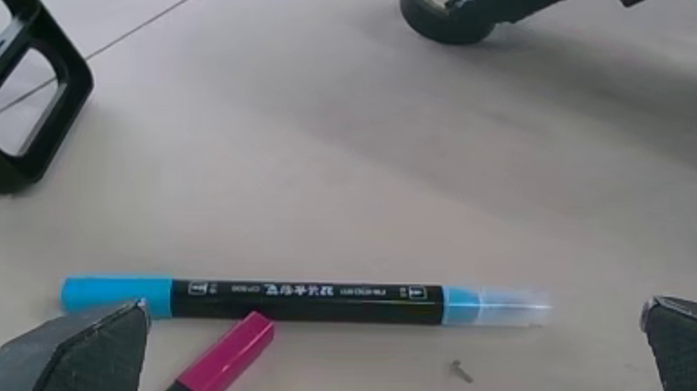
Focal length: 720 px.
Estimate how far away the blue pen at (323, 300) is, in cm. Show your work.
Real size ≈ 14.6 cm
Endpoints: (60, 295), (547, 305)
Size in pixels = √((547 - 60)² + (305 - 295)²) = 487 px
Distance = focal length × real size / size in pixels = 720 × 14.6 / 487 = 21.6 cm
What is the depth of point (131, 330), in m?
0.094
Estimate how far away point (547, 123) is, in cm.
29.6
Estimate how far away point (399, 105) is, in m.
0.302
